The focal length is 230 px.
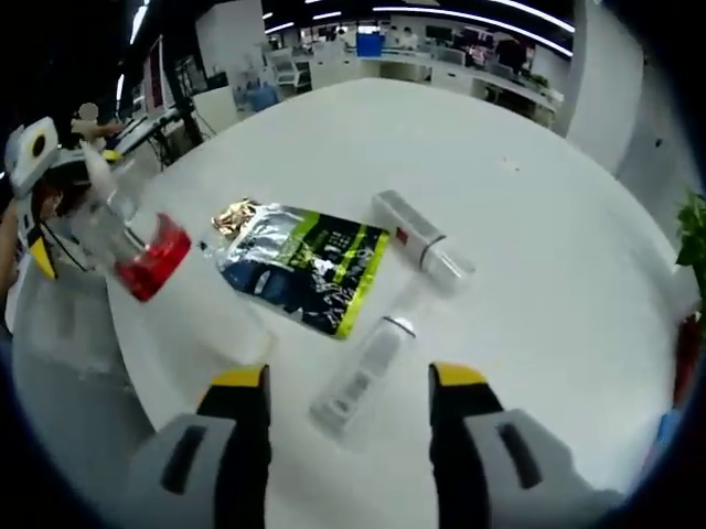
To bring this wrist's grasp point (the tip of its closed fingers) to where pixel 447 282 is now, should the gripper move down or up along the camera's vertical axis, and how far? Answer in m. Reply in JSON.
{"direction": "up", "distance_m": 0.038}

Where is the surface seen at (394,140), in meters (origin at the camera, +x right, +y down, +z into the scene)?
(0.075, -0.215, 0.362)

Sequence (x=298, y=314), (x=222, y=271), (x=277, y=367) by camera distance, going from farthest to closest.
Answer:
(x=222, y=271) > (x=298, y=314) > (x=277, y=367)

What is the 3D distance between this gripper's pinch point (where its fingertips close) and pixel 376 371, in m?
0.012

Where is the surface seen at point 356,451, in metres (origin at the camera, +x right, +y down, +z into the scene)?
(0.004, 0.131, 0.122)

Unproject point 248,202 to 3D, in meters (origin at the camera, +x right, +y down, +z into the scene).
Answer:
(-0.137, -0.081, 0.281)

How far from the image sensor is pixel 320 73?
2.070m

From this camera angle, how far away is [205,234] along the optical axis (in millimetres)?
255

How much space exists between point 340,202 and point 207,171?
0.989 ft

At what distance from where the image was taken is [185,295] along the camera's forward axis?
0.082 meters

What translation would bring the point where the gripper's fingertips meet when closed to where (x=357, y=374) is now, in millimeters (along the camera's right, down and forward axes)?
(-7, 13, 3)

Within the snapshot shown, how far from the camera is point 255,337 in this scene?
0.145 metres

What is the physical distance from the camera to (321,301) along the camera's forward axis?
192 millimetres

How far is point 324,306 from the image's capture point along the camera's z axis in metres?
0.189

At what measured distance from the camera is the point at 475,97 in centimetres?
159.4

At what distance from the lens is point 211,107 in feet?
4.445

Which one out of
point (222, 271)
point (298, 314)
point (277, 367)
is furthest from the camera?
point (222, 271)

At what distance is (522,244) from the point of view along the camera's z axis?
0.709ft

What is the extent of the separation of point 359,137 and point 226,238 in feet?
0.943

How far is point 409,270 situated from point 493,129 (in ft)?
1.643

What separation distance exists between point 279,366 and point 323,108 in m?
0.595

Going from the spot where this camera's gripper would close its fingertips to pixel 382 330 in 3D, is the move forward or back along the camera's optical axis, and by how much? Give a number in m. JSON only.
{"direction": "forward", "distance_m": 0.019}

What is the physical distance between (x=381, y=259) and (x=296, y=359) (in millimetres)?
116

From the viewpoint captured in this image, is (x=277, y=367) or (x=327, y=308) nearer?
(x=277, y=367)

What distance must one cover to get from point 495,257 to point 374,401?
18.2cm

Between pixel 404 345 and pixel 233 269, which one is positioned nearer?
pixel 404 345

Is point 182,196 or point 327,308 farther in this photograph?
point 182,196
